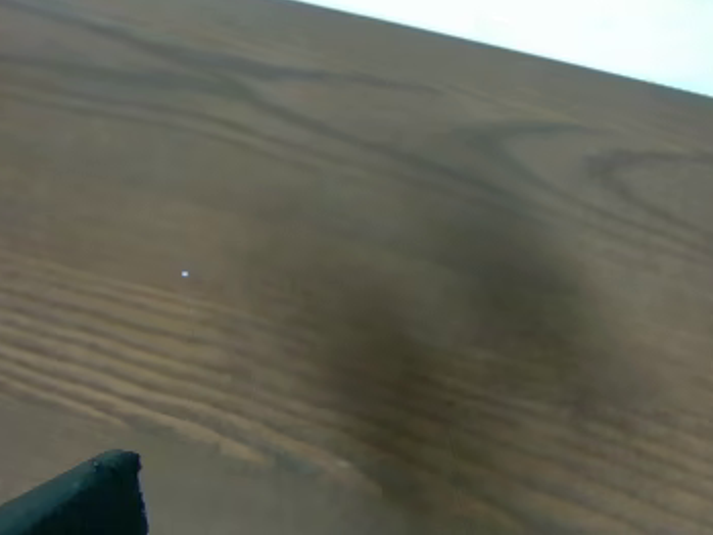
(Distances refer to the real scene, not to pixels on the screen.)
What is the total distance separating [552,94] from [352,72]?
15.2 cm

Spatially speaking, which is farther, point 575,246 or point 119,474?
point 575,246

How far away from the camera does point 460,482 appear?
1.132ft

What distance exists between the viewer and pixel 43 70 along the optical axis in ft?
1.632

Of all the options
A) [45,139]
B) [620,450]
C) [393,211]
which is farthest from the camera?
[45,139]

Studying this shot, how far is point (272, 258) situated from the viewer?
41.6 cm

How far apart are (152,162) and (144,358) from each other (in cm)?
13.9

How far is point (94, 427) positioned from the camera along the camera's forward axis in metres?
0.365

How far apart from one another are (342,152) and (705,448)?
11.57 inches

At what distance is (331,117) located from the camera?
1.556 feet

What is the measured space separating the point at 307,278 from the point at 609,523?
0.218m

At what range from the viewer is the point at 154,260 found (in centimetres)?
41.6

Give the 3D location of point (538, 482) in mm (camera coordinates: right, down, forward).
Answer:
(97, 114, 344)

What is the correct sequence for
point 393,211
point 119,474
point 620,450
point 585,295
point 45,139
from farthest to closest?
point 45,139, point 393,211, point 585,295, point 620,450, point 119,474

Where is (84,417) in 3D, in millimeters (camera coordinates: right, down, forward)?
(-139, 78, 368)

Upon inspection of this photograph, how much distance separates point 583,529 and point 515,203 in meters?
0.208

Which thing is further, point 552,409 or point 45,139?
point 45,139

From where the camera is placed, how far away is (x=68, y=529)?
8.6cm

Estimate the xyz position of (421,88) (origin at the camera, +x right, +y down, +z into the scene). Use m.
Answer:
(0.049, -0.133, 0.489)

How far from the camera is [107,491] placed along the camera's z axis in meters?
0.094

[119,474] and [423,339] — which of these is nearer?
[119,474]

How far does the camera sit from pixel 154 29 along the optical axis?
520mm

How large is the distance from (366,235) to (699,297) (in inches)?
8.53
